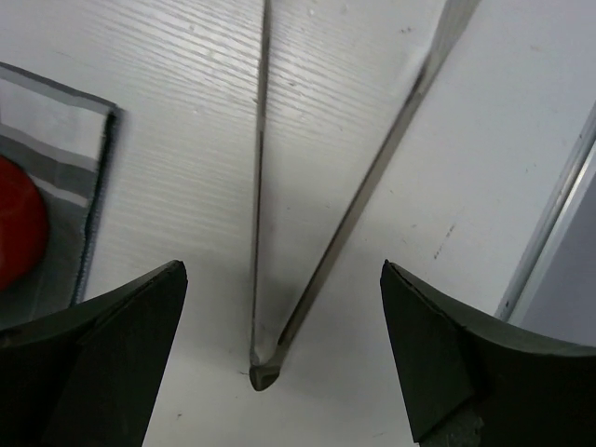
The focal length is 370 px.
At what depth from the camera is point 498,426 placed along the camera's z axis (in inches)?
2.66

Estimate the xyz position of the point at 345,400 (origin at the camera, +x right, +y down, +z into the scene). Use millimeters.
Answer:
(34, 121, 255)

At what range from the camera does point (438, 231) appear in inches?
9.08

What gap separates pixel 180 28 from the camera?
0.643 ft

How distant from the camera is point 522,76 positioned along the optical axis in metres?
0.212

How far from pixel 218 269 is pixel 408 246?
4.75 inches

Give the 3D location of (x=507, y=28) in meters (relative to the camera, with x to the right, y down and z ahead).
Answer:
(0.119, -0.115, 0.206)

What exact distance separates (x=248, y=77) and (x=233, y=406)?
0.700 ft

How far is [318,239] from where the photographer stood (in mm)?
227

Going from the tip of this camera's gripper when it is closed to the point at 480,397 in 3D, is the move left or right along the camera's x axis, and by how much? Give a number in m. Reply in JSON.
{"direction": "right", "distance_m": 0.042}

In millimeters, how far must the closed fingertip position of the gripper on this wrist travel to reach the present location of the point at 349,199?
89

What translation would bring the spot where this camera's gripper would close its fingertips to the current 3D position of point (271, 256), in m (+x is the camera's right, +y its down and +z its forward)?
(-0.010, 0.001, 0.078)

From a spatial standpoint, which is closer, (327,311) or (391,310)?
(391,310)

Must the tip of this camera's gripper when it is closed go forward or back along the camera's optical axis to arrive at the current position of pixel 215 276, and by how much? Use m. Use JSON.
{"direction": "forward", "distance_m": 0.079}

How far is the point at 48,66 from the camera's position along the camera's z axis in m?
0.196

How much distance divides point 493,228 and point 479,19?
0.407 feet

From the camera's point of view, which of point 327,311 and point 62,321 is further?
point 327,311

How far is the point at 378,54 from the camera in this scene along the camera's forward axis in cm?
20.5

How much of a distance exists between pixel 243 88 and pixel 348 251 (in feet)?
0.378

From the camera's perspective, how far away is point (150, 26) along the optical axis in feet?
0.640

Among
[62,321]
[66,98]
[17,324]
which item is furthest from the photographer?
[17,324]

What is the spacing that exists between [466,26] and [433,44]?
0.81 inches

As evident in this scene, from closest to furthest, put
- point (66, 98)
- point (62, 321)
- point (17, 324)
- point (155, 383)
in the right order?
point (62, 321) → point (155, 383) → point (66, 98) → point (17, 324)

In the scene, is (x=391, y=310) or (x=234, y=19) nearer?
(x=391, y=310)

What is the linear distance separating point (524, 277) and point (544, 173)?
7.0 cm

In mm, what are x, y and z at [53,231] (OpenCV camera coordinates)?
(-141, 1, 208)

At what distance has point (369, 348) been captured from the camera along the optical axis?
0.247 metres
